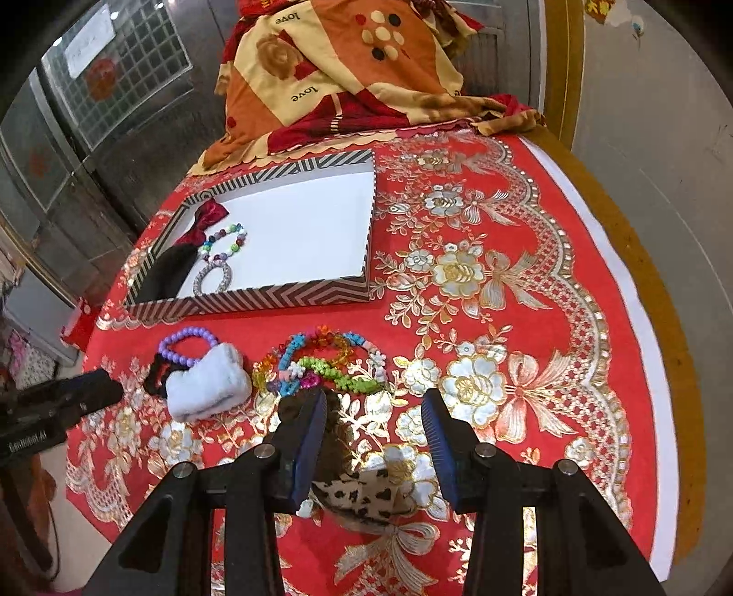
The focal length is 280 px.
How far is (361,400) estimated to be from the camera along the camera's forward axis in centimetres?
20.3

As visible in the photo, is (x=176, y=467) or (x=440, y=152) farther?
(x=440, y=152)

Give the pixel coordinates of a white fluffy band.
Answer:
(206, 383)

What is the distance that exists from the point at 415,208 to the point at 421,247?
0.212ft

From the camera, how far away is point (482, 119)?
40.8 cm

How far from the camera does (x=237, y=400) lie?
7.82 inches

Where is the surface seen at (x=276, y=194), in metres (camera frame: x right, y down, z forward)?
(-0.137, -0.192, 0.366)

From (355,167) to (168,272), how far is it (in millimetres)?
286

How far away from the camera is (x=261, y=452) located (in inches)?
2.96

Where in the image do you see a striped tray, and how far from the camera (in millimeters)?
[257, 300], 244 millimeters

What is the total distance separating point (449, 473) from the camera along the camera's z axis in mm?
75

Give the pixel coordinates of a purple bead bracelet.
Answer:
(188, 342)

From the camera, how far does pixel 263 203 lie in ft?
1.178

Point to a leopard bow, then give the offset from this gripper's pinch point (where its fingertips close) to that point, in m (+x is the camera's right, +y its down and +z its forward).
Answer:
(362, 498), offset (-0.005, 0.058, 0.005)

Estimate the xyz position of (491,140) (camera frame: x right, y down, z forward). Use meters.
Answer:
(0.207, -0.313, 0.370)

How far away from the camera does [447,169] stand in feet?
1.094

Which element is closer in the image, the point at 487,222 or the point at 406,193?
the point at 487,222

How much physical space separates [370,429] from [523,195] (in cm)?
31.8

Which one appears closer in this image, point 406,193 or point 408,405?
point 408,405

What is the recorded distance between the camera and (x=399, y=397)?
19.9 centimetres

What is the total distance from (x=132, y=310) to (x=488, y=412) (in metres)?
0.408
